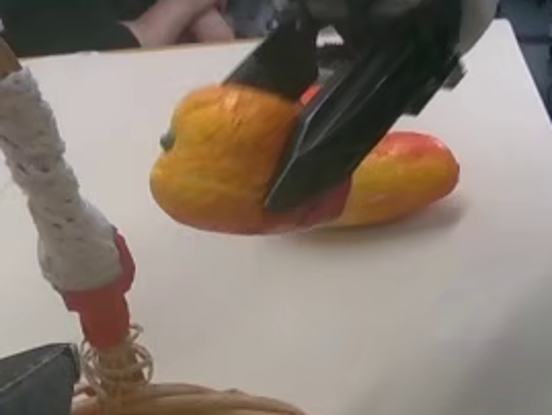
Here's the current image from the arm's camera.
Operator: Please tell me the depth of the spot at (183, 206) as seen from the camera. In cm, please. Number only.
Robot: 27.4
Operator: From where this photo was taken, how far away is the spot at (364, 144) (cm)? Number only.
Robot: 25.6
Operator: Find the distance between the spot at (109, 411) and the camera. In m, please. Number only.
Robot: 0.283
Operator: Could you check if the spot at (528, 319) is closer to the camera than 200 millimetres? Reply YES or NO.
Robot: NO.
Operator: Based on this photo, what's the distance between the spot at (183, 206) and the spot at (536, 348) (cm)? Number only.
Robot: 23.2
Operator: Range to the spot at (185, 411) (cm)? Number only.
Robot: 28.1
